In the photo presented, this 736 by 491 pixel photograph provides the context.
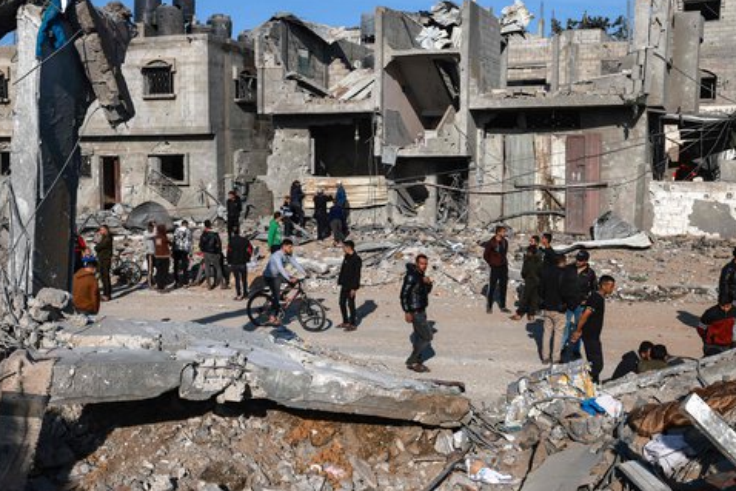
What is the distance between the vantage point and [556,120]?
22.9m

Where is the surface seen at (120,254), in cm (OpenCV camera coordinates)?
(-609, 23, 1946)

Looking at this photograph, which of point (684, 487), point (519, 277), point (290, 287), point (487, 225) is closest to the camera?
point (684, 487)

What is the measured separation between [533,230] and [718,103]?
13989 mm

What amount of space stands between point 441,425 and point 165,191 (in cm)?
2133

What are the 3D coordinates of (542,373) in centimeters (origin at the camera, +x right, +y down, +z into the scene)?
(191, 140, 891)

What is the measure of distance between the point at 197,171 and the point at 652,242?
1456 cm

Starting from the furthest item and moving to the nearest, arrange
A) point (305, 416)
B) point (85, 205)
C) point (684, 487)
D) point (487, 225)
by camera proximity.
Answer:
point (85, 205) → point (487, 225) → point (305, 416) → point (684, 487)

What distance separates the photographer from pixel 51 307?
771cm

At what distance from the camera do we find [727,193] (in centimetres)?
2106

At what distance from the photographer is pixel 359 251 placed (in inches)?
748

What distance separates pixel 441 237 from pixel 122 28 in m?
12.5

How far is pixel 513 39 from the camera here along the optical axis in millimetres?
32933

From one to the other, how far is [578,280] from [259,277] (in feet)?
17.2

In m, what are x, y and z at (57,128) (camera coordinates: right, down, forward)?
(-3.36, -1.27, 8.51)

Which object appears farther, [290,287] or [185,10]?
[185,10]

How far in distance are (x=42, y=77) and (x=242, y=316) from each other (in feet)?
21.3

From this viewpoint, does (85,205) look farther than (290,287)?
Yes

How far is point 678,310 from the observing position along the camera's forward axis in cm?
1487

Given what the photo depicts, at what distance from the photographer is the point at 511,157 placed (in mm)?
23284

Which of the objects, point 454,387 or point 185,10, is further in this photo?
point 185,10

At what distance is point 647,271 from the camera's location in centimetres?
1776

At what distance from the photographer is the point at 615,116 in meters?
22.0
